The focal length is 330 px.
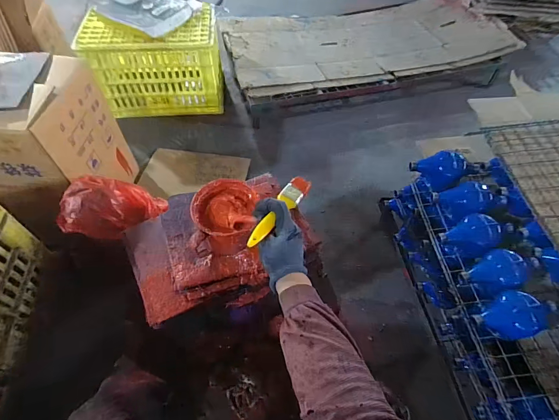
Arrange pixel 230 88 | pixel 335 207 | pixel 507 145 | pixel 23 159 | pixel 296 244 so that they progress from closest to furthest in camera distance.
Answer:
pixel 296 244 < pixel 507 145 < pixel 23 159 < pixel 335 207 < pixel 230 88

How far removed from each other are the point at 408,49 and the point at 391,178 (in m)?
0.690

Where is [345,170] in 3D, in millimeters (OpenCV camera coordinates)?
(247, -146, 1218)

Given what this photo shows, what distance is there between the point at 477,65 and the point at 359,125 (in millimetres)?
559

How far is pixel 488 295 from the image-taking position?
0.682 m

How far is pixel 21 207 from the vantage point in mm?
1136

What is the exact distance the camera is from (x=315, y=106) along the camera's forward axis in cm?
136.3

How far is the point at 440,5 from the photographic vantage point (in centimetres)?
158.4

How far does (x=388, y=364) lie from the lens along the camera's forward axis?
3.124 feet

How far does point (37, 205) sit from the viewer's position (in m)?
1.145

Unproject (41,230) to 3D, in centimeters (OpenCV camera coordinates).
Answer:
(-83.8, 7.1, 115.0)

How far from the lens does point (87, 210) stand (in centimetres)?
82.1

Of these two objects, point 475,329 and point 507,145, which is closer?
point 475,329

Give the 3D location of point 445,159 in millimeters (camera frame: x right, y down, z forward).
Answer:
(400, -120, 784)

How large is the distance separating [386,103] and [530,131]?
675mm

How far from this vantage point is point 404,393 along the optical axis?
900 mm

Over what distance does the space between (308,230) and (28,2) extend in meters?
1.545

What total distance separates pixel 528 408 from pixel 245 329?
0.608 m

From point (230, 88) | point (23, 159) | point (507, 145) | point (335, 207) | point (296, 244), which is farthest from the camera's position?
point (230, 88)

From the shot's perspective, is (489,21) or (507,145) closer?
(507,145)

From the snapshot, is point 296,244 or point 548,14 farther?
point 548,14

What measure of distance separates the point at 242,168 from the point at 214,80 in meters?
0.398

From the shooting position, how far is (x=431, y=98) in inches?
53.21
